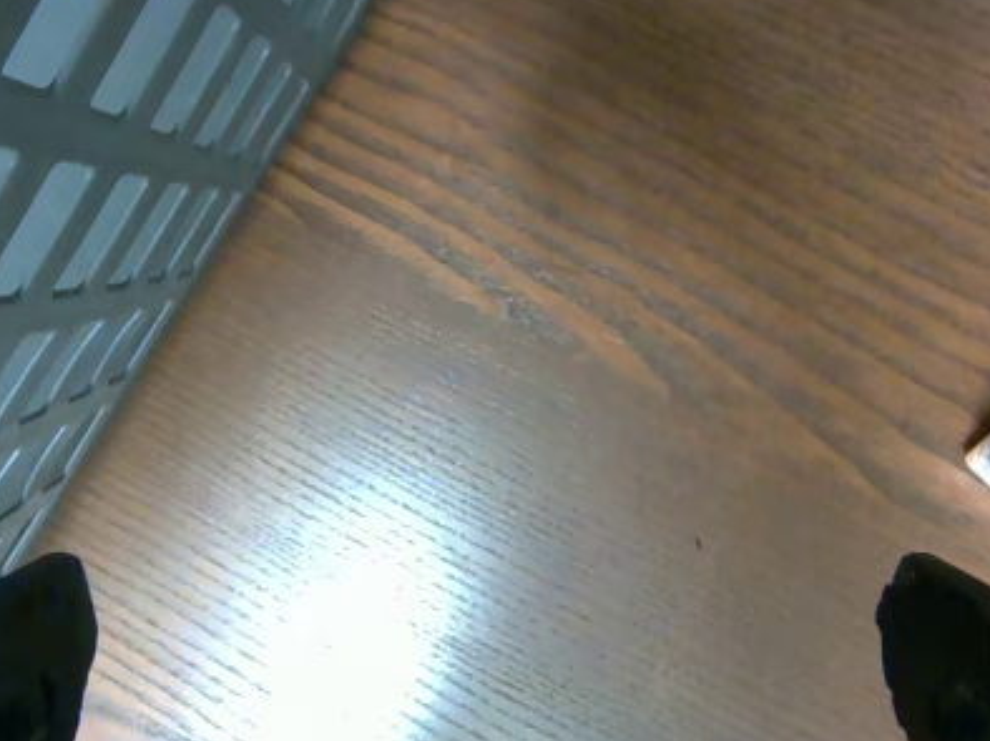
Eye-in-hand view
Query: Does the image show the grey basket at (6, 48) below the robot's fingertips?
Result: No
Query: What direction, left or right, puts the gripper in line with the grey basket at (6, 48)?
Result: Left
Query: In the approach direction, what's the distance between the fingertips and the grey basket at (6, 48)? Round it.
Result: 4 centimetres
